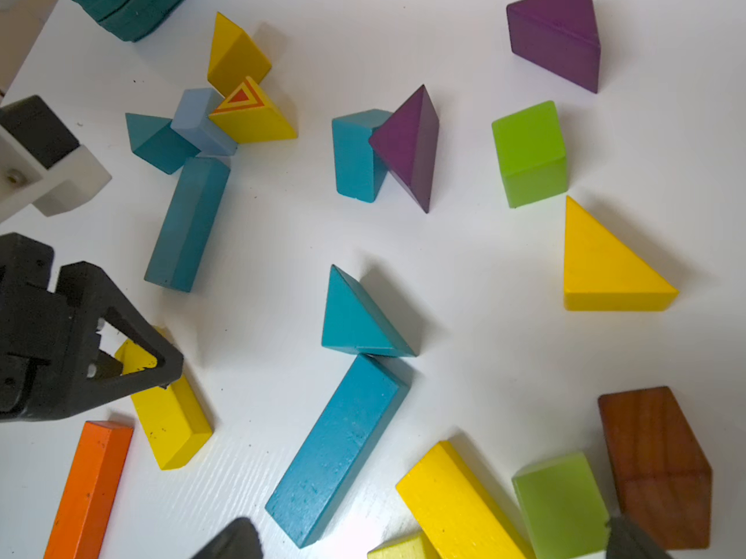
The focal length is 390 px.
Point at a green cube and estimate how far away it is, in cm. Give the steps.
Location: (563, 508)
Edges: (524, 521), (602, 496)
Size in pixels = √((602 − 524)² + (521 − 496)²) = 82 px
True size ≈ 3.0 cm
Depth = focal length × true size ÷ size in pixels = 390 × 3.0 ÷ 82 = 14.3 cm
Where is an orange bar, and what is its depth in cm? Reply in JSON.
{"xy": [88, 503], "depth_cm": 24.3}
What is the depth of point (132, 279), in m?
0.29
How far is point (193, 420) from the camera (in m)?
0.23
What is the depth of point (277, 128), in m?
0.27
